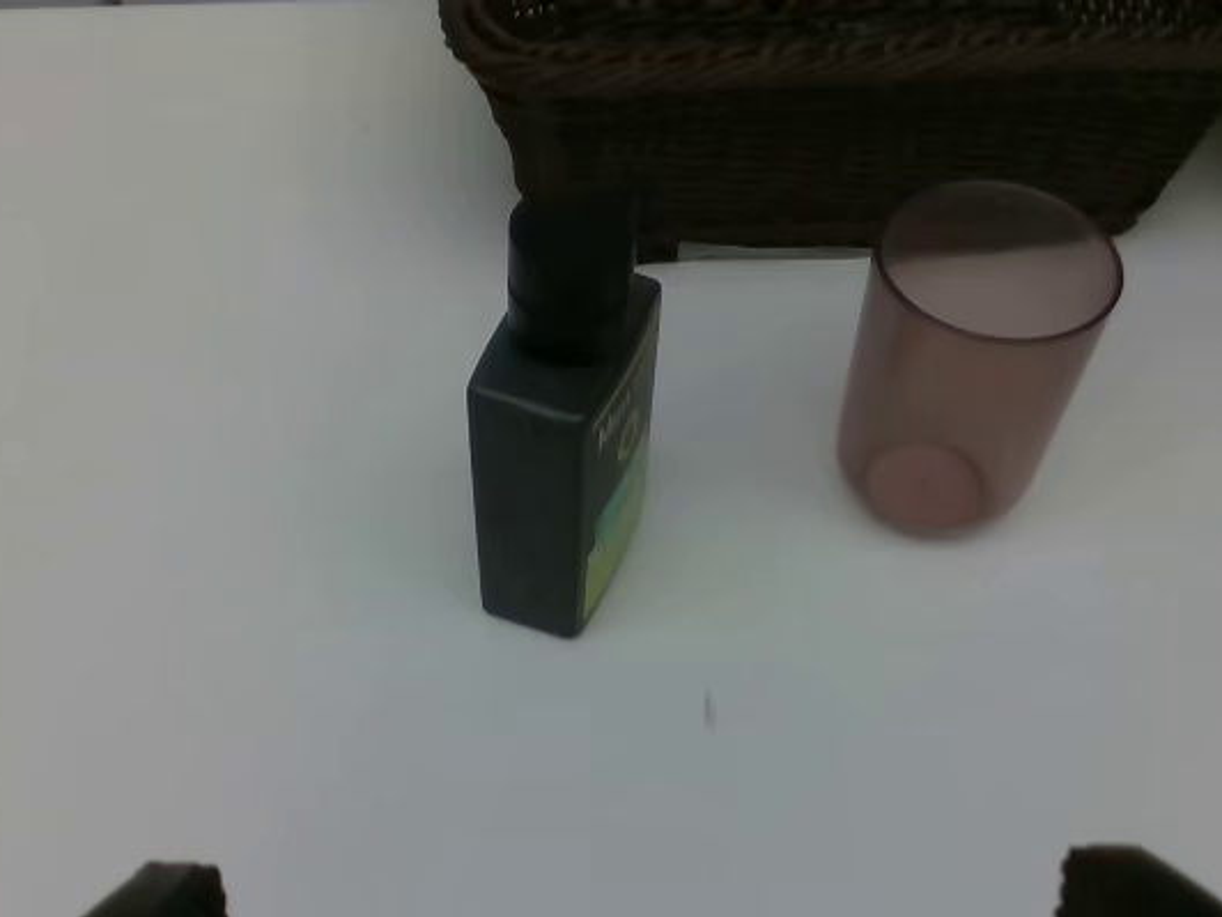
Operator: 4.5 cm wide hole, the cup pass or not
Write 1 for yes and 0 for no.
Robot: 0
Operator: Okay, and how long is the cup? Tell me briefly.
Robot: Estimated 10.9 cm.
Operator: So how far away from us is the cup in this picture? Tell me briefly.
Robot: I'd say 38.0 cm.
